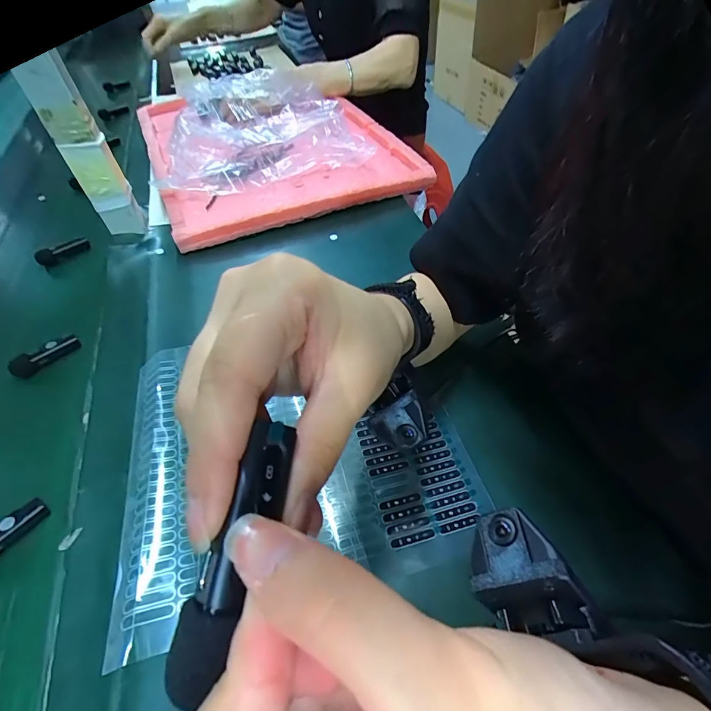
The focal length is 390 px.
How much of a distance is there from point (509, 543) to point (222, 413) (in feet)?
0.363

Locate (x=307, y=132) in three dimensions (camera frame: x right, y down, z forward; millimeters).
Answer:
(-74, -347, 607)

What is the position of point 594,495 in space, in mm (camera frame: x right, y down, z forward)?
(186, 109, 305)

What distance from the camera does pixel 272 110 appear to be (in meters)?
0.707

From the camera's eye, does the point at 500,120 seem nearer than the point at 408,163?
Yes

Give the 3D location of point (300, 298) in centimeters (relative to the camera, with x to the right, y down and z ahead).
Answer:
(-1.6, -1.7, 11.3)

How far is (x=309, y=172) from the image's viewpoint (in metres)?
0.596

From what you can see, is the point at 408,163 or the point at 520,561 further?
the point at 408,163

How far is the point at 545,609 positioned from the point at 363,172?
0.601m

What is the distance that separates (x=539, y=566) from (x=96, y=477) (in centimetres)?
32.8

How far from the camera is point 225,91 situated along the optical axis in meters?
0.676

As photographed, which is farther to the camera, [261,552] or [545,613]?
[545,613]

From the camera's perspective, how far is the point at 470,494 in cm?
29.8

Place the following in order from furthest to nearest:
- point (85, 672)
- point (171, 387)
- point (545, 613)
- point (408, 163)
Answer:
point (408, 163) → point (171, 387) → point (85, 672) → point (545, 613)

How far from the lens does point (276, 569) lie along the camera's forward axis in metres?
0.078

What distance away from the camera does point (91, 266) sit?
543 millimetres

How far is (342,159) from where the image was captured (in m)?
0.575

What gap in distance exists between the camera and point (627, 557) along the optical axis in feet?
0.908

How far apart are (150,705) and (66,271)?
51.4cm

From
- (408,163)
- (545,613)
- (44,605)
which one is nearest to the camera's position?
(545,613)

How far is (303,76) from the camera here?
714mm

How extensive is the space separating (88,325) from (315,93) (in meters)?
0.573

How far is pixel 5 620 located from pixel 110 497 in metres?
0.095
